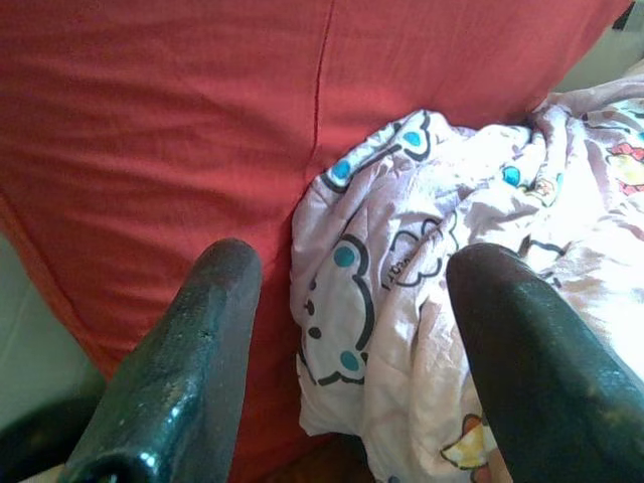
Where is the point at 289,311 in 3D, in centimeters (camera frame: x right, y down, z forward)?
(-5.1, 10.6, 59.4)

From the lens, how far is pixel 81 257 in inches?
13.64

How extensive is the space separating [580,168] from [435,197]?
280 mm

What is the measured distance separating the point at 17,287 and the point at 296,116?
390mm

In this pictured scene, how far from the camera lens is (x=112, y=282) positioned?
378 mm

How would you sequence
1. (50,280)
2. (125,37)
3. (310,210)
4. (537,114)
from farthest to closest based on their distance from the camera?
(537,114) → (310,210) → (50,280) → (125,37)

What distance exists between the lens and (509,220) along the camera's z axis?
49.6 cm

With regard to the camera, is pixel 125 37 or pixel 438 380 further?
pixel 438 380

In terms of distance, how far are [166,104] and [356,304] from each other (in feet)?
0.991

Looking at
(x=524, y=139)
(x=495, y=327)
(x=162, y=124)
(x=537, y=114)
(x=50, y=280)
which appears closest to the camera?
(x=495, y=327)

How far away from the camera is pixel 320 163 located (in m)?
0.478

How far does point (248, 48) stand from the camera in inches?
11.65

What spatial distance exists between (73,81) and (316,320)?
1.235 feet

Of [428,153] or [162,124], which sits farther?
[428,153]

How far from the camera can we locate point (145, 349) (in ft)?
0.204

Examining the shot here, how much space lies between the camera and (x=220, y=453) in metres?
0.069

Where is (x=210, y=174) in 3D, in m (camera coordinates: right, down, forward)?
(-0.099, -0.056, 0.355)

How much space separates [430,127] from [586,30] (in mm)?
346

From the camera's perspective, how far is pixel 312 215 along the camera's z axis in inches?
20.03

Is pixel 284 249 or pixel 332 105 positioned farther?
pixel 284 249

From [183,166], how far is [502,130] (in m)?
0.506

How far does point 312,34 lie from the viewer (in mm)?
326

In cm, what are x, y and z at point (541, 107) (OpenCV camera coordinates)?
(42.9, -26.0, 79.4)
